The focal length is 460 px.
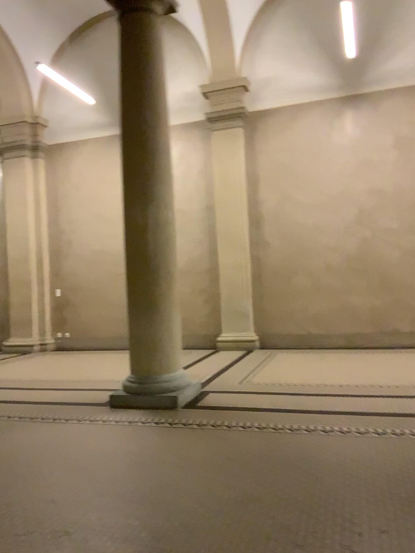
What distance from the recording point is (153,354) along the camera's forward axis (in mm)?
4512

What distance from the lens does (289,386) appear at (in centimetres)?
475

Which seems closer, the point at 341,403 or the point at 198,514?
the point at 198,514

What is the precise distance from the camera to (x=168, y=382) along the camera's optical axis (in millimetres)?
4492

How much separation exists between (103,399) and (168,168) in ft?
7.85

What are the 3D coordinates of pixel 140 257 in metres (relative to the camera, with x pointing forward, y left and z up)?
(4.59, 0.66, 0.13)

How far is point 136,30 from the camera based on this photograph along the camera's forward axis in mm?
4535

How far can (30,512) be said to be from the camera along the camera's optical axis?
2371 mm

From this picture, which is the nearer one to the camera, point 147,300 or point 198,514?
point 198,514

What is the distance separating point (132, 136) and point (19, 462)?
3.07 metres

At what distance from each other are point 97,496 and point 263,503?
0.90 meters

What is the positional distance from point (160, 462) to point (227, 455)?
1.46 ft

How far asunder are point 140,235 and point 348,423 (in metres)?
2.54

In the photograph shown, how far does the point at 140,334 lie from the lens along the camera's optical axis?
4566 mm

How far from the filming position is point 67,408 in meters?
4.39

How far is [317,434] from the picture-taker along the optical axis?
345cm

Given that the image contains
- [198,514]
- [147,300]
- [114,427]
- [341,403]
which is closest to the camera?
[198,514]

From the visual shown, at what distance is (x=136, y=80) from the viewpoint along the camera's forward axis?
15.0ft

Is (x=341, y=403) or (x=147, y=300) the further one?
(x=147, y=300)

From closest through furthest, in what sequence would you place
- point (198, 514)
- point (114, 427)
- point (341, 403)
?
point (198, 514), point (114, 427), point (341, 403)

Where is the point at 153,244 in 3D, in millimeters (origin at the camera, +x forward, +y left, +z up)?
(4520, 520, 258)

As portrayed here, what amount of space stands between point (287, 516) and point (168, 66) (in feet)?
14.0

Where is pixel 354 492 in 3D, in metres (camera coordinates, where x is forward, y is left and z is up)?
(2.46, -0.79, -1.19)
